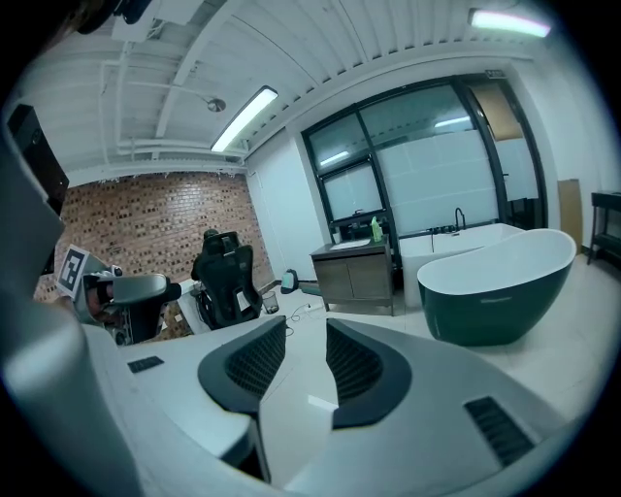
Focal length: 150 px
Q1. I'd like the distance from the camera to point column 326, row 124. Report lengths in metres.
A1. 1.934 metres or so.

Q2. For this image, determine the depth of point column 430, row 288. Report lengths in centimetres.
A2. I'd say 74.9 centimetres.

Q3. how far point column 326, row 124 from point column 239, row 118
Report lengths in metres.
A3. Somewhere around 1.383 metres.

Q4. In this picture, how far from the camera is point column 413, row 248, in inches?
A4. Maybe 64.7 inches.

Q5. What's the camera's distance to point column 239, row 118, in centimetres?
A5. Estimated at 122.6 centimetres.

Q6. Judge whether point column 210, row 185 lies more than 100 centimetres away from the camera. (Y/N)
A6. Y

